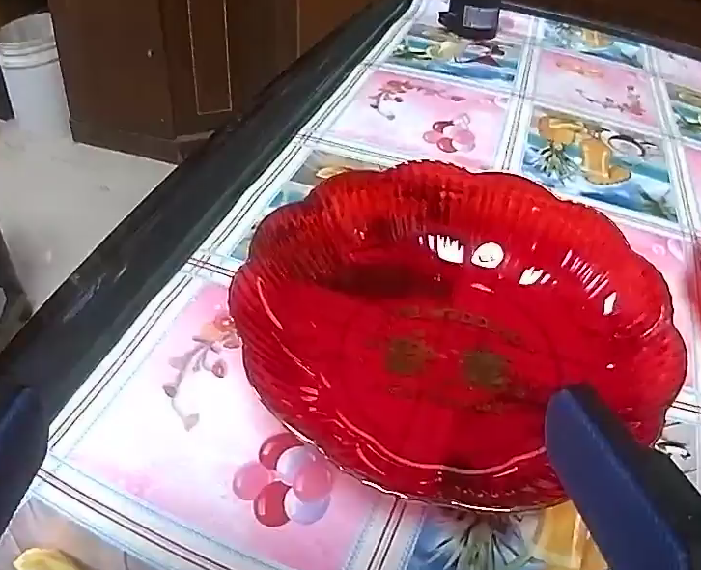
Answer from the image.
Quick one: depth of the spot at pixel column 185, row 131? About 1602 mm.
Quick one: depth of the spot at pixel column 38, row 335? About 275 mm.
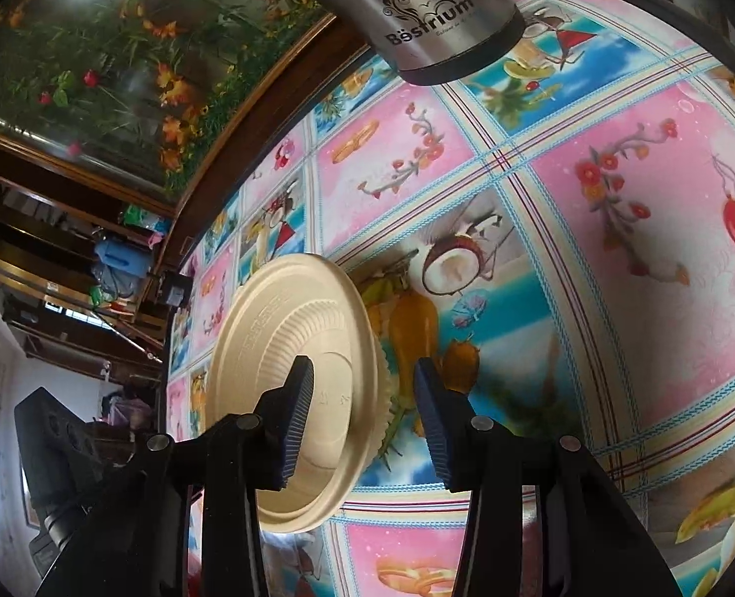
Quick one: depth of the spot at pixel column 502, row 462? About 63 mm.
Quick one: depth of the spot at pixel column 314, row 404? About 177 mm.
